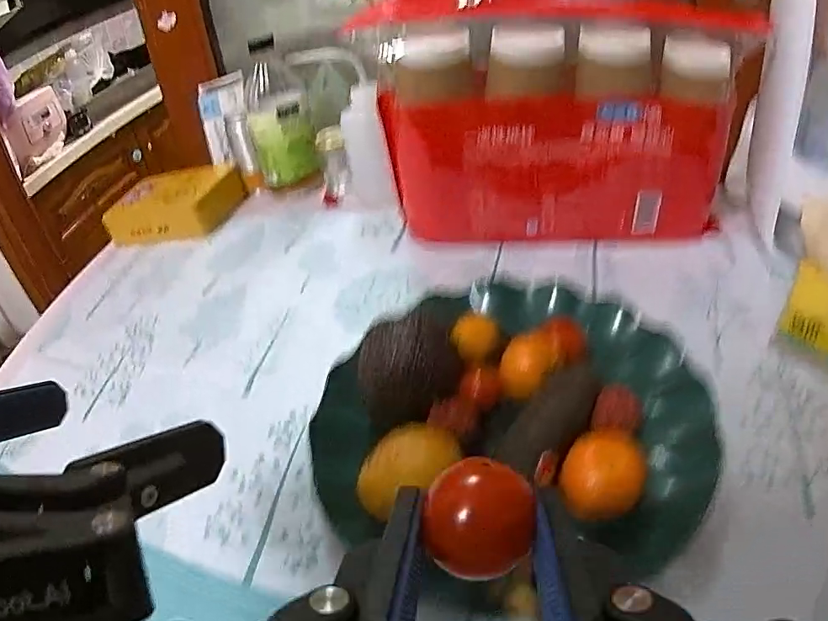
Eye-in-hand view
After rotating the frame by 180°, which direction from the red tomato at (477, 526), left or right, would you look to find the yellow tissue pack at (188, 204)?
right

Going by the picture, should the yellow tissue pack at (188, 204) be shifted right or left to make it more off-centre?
left

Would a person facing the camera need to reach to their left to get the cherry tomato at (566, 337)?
yes

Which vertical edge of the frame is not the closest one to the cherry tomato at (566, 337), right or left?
left

